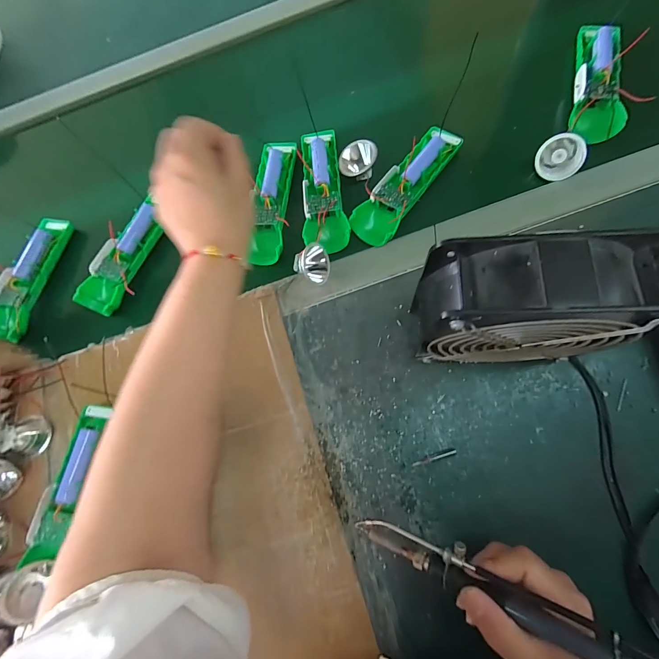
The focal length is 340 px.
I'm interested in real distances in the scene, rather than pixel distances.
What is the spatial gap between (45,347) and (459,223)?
519 millimetres

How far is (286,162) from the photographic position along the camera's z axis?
0.40 m

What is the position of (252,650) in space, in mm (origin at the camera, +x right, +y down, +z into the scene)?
(-63, 263, 272)

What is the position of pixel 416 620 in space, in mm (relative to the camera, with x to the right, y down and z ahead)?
(72, 240, 276)

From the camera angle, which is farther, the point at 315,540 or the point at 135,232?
the point at 135,232

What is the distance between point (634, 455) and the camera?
291 millimetres

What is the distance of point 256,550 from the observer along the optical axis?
0.973ft

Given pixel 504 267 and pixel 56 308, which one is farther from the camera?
pixel 56 308

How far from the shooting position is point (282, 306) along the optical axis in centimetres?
36.5

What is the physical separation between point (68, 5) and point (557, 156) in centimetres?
74.9

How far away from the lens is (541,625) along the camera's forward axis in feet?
0.70

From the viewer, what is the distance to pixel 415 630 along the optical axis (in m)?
0.27

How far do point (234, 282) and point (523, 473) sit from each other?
299mm

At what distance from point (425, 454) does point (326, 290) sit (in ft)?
0.63

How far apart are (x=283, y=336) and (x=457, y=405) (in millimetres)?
186

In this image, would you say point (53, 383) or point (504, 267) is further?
point (53, 383)

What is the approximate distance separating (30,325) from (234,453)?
1.019ft

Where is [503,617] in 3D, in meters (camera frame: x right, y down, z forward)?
(0.113, 0.187, 0.217)

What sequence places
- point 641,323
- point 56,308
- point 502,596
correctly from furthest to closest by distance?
point 56,308 → point 502,596 → point 641,323

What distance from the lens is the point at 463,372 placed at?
1.082 feet

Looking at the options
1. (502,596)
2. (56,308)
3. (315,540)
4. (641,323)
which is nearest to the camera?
(641,323)

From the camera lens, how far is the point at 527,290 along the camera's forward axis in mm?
198

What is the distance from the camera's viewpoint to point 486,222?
0.35 meters
